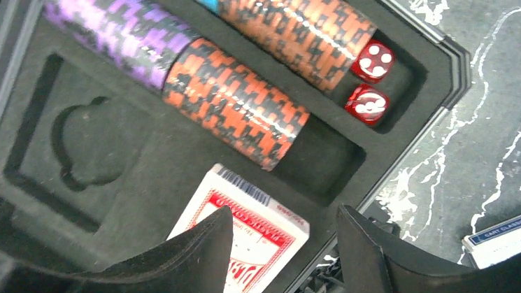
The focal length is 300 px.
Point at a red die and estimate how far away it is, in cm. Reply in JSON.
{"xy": [375, 59], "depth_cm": 15.6}
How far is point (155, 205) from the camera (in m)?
0.182
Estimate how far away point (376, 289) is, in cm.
8.3
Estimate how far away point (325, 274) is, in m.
0.217
